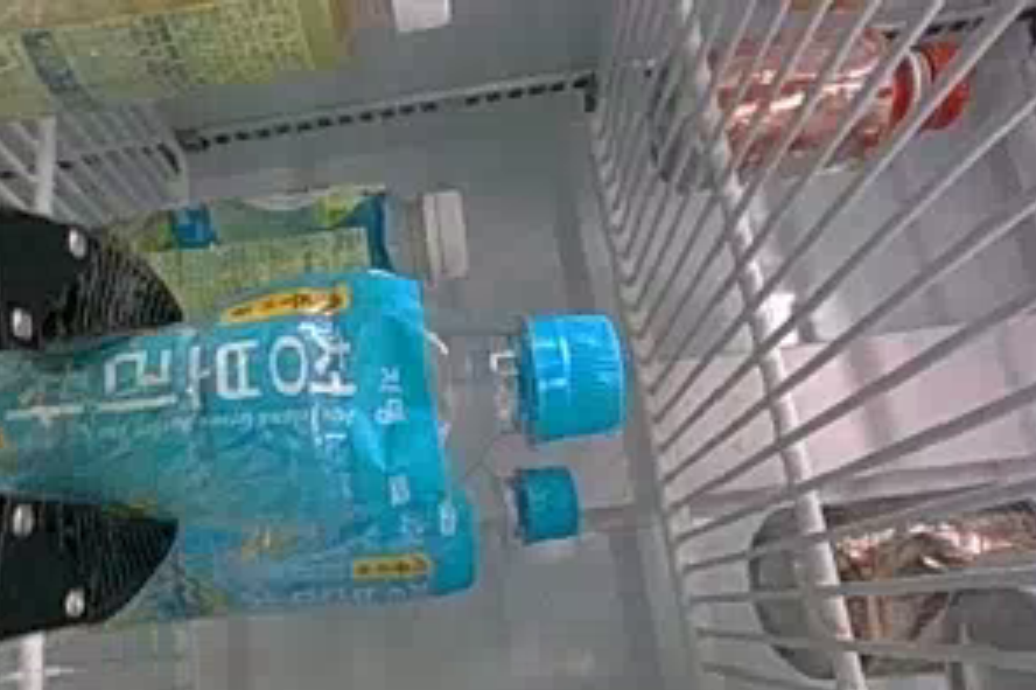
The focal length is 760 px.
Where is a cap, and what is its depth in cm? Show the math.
Location: (572, 369)
Endpoints: (572, 316), (572, 436)
Apparent size = 436 - 316 = 120 px
Real size ≈ 2.7 cm
Depth = focal length * real size / apparent size = 760 * 2.7 / 120 = 17.1 cm
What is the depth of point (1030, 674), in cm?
16.5
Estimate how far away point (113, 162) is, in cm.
44.3
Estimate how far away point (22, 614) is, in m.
0.134
